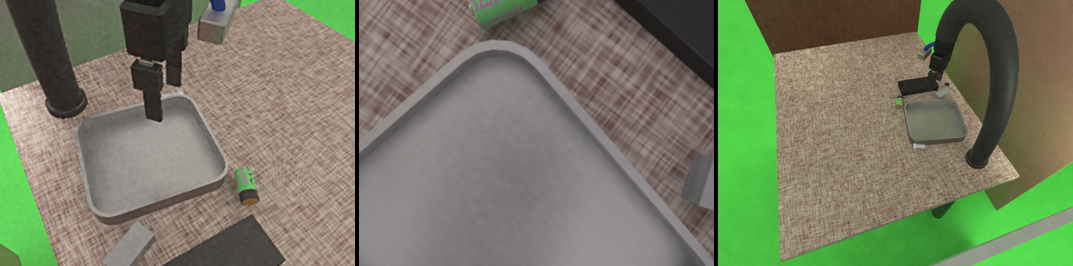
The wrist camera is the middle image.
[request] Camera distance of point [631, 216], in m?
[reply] 0.314 m, roughly.
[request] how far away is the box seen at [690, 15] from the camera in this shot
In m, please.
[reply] 0.282 m or so.
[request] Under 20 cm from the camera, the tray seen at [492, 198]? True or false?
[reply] false
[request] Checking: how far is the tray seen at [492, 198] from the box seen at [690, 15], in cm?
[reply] Somewhere around 19.3 cm.
